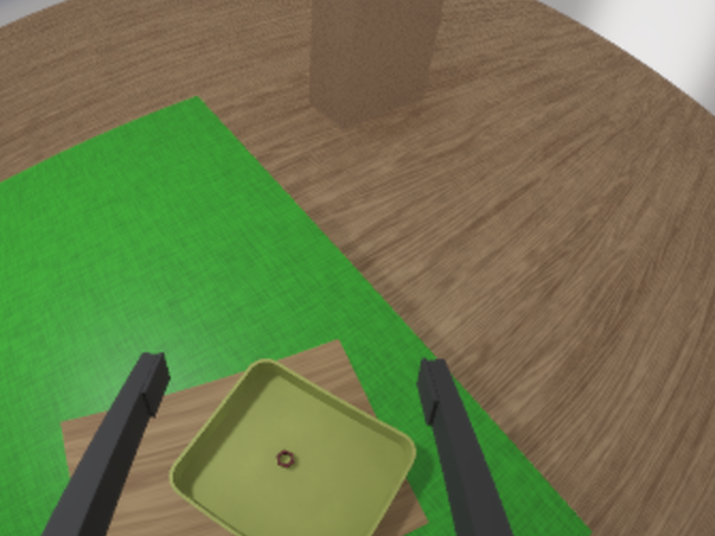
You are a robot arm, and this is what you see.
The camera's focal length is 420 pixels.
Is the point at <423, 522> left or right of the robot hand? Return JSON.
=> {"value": "right"}
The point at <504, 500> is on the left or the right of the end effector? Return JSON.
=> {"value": "right"}
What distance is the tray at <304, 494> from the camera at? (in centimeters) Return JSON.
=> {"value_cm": 34.8}
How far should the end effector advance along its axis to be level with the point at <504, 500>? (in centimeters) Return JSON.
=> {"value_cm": 8.9}
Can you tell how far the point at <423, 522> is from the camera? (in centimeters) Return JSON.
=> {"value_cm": 33.1}
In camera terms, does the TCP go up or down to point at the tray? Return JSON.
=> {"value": "down"}
